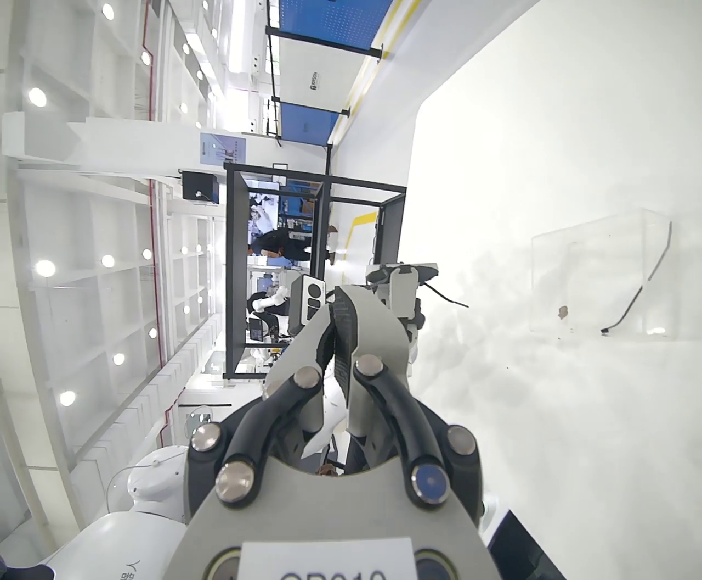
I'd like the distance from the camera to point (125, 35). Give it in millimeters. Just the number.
2891
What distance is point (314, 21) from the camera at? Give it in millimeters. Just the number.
2142
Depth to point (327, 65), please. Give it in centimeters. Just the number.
281.4
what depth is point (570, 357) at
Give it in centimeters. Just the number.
24.7
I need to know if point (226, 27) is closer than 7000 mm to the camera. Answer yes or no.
yes
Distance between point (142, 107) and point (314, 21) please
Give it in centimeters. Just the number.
287.3
